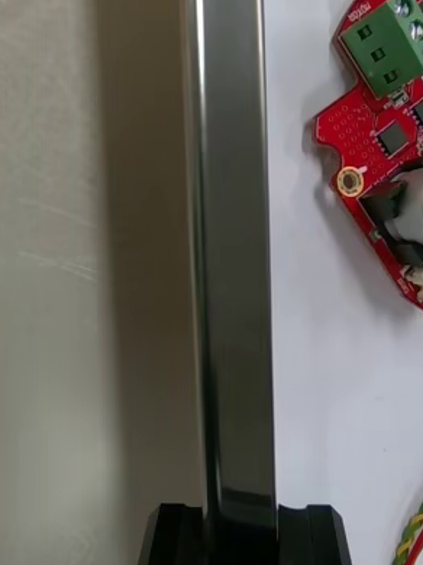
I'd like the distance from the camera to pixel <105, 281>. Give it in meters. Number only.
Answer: 0.119
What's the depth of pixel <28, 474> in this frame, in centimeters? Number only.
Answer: 12.1
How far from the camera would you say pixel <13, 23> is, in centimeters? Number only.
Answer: 10.4
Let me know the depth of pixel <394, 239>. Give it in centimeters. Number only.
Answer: 13.9
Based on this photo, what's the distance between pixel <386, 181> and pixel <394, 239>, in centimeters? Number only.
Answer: 1.5
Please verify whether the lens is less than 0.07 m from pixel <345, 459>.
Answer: no
